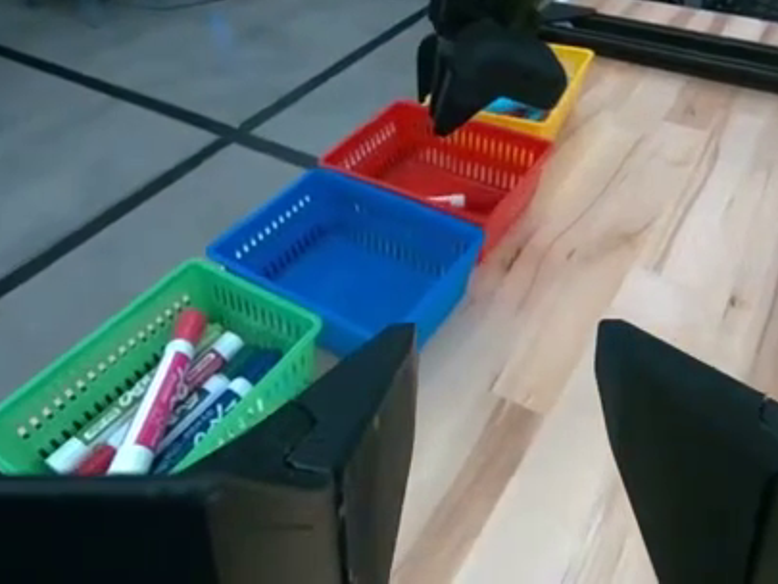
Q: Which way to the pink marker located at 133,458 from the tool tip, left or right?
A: Left.
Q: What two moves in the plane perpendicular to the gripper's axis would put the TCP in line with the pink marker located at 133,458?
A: 171 millimeters to the left, 150 millimeters down.
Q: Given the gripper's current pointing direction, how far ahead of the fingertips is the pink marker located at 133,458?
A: 156 millimeters.
